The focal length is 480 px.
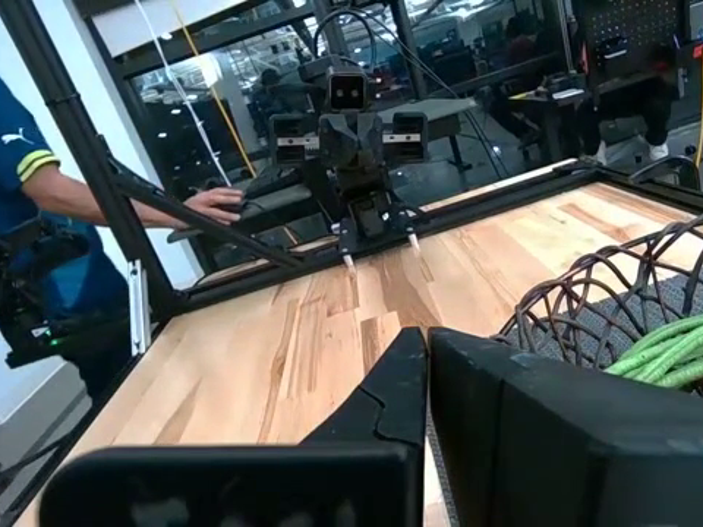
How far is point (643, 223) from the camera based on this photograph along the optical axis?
1.764 feet

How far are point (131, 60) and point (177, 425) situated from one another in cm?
349.3

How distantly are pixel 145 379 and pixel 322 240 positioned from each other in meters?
0.395

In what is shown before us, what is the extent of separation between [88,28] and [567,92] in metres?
3.029

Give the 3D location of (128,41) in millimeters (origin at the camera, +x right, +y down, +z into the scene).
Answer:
(-1489, -1486, 3257)

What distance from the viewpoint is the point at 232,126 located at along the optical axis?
11.364 ft

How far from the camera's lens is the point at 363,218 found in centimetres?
74.6

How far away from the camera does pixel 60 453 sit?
0.495m

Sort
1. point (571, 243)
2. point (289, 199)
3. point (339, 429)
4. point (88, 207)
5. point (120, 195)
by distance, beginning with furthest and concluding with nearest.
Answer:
point (289, 199)
point (88, 207)
point (120, 195)
point (571, 243)
point (339, 429)

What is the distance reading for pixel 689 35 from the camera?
2.030 meters

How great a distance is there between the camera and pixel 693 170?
1.943ft

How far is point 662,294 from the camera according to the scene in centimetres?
39.9

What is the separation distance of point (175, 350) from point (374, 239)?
0.328 meters

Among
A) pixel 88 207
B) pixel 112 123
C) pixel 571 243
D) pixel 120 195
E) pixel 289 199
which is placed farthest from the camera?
pixel 112 123

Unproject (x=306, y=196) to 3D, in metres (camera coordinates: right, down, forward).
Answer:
(-0.100, -0.153, 1.098)

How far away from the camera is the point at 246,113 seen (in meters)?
3.439

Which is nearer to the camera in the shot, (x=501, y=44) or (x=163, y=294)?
(x=163, y=294)

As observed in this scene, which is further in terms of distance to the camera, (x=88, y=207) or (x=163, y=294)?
(x=88, y=207)

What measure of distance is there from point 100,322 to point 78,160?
0.271 m

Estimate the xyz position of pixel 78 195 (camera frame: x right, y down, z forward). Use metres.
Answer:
(-0.487, -0.122, 0.878)

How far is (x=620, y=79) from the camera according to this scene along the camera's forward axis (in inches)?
81.64

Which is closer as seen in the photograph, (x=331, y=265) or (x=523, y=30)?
(x=331, y=265)

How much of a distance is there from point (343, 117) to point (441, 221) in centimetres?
25.8
